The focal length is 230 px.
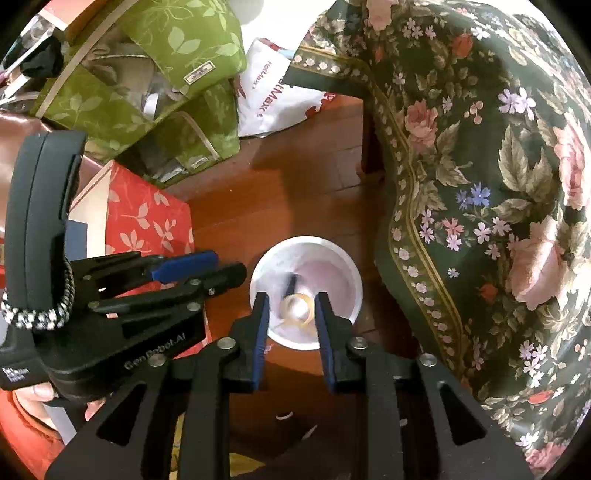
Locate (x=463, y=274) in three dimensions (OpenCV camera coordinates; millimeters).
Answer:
(137, 23, 139)

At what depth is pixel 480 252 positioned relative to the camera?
12.0cm

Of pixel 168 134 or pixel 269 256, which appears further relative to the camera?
pixel 168 134

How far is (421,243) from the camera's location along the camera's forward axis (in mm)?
160

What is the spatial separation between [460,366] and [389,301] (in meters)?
0.360

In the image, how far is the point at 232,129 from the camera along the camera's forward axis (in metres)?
0.624

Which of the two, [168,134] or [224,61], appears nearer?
[224,61]

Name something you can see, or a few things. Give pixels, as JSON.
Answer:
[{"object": "blurred yellowish tape ring", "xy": [297, 308]}]

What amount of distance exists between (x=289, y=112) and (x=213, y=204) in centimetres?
36.6

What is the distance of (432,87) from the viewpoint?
0.124 m

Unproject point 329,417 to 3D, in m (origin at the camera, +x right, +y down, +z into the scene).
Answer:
(0.105, 0.441, 0.451)

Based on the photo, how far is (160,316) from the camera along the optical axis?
0.278 feet

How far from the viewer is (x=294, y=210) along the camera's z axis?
0.600 meters

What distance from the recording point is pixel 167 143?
0.551 meters

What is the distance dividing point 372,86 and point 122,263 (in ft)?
1.090

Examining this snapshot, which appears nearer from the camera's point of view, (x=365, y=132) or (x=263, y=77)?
(x=365, y=132)

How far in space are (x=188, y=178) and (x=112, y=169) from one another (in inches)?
14.07

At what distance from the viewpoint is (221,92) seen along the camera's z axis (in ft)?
1.729
